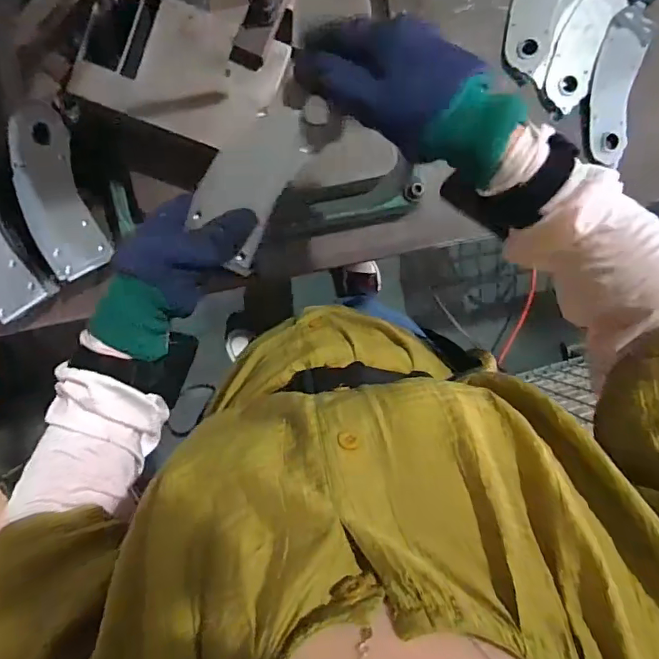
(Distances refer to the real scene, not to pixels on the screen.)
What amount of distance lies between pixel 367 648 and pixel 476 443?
0.355ft

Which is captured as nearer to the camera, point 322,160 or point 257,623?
point 257,623

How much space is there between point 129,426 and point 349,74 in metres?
0.32

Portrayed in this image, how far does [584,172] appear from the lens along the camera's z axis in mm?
331

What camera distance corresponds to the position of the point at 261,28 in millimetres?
466

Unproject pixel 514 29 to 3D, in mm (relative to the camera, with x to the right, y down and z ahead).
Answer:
(235, -382, 636)

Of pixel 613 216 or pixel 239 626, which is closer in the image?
pixel 239 626

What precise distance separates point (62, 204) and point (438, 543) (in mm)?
517

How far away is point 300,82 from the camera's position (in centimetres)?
36.6

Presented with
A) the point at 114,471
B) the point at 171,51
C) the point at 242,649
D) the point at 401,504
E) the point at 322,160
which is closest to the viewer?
the point at 242,649

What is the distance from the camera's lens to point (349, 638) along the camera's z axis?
0.20 metres

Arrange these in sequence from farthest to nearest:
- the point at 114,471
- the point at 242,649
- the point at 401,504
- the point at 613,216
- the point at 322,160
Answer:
the point at 322,160, the point at 114,471, the point at 613,216, the point at 401,504, the point at 242,649

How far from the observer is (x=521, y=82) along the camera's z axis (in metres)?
0.65

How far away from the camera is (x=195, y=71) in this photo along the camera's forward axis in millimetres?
475

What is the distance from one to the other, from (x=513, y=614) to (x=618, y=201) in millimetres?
269

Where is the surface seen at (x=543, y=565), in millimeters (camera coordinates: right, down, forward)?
(93, 103, 217)

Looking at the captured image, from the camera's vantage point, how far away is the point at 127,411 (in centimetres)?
40.1

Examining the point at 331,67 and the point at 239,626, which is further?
the point at 331,67

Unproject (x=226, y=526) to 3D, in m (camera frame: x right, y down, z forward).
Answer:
(-0.050, 0.096, 0.245)

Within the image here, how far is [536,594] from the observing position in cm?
20.3

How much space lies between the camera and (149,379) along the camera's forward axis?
438 mm

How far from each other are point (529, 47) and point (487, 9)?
0.07 metres

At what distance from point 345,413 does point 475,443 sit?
0.244 feet
